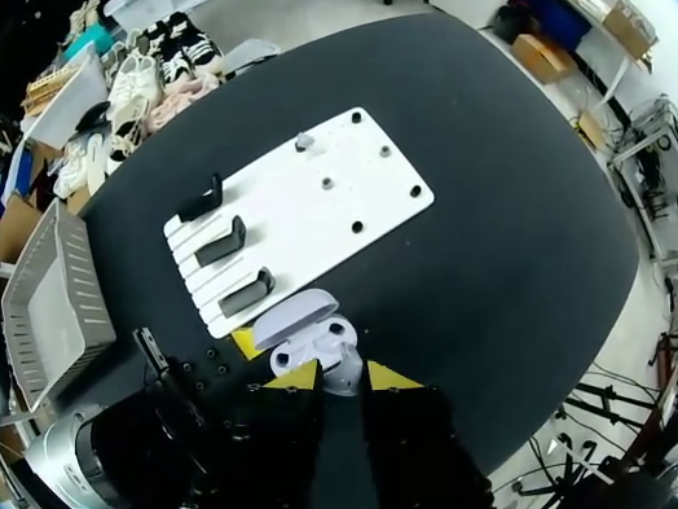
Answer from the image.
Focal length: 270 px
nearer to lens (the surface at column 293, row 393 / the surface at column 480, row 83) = surface at column 293, row 393
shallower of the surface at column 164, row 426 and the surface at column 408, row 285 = surface at column 164, row 426
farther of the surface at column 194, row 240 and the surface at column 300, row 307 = surface at column 194, row 240
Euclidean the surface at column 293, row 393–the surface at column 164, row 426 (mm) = 128
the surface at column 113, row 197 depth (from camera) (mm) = 316
